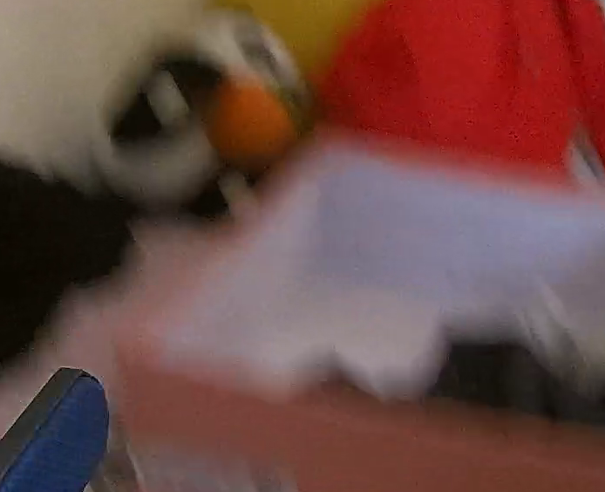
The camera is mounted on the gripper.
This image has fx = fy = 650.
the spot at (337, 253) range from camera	587 millimetres
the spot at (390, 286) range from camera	573 millimetres
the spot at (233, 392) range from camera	276 millimetres
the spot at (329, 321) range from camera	522 millimetres
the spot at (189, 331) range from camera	356 millimetres
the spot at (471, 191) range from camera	526 millimetres
